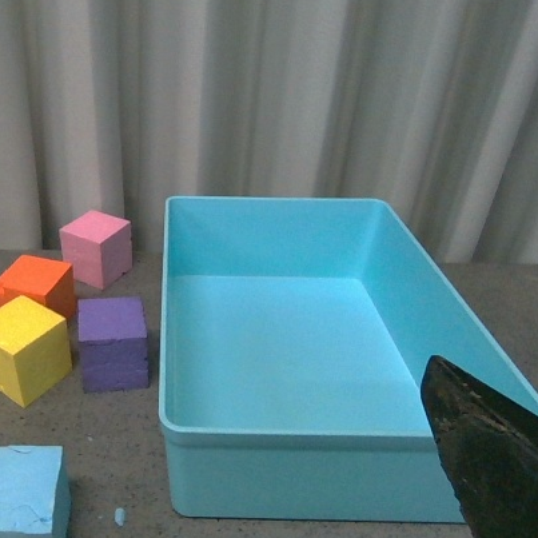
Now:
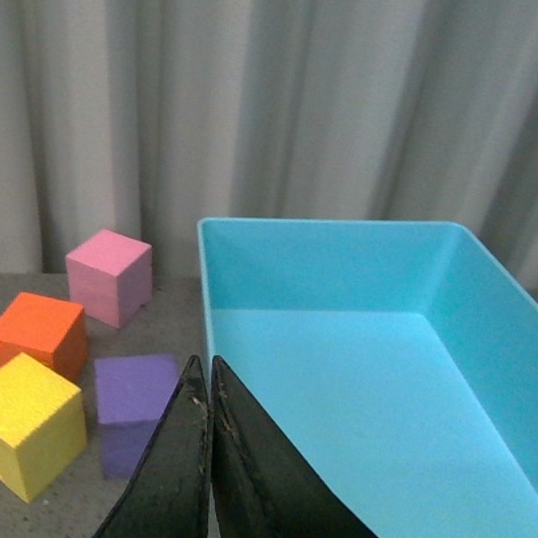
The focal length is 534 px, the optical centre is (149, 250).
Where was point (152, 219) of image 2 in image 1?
[136, 206]
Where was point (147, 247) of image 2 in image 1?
[127, 223]
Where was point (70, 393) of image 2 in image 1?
[57, 320]
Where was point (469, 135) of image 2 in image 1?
[395, 129]
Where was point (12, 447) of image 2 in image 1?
[11, 355]
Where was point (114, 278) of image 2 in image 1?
[98, 245]
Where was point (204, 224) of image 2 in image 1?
[171, 201]
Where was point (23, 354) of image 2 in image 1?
[22, 296]
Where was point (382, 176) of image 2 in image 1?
[324, 164]
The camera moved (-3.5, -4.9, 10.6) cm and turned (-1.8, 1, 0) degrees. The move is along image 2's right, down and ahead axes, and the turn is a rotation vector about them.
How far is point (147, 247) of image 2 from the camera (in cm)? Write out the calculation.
In image 1: (127, 223)
Lens distortion: small
With the camera's turn undone = (127, 223) rotated by (1.8, -1, 0) degrees = (118, 206)
Disparity in y = 206 - 247 = -41 px
Pixels from centre = 206 - 250 = -44 px
Depth = (focal length * move down - pixels from centre * move ahead) / disparity = (534 * (-4.9) - (-44) * 10.6) / (-41) = (-2616.6 - (-466.4)) / (-41) = -2150.2 / (-41) = 52.4 cm
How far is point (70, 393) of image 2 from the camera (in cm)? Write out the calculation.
In image 1: (57, 320)
Lens distortion: small
With the camera's turn undone = (57, 320) rotated by (1.8, -1, 0) degrees = (48, 303)
Disparity in y = 303 - 393 = -90 px
Pixels from centre = 303 - 250 = 53 px
Depth = (focal length * move down - pixels from centre * move ahead) / disparity = (534 * (-4.9) - 53 * 10.6) / (-90) = (-2616.6 - 561.8) / (-90) = -3178.4 / (-90) = 35.3 cm
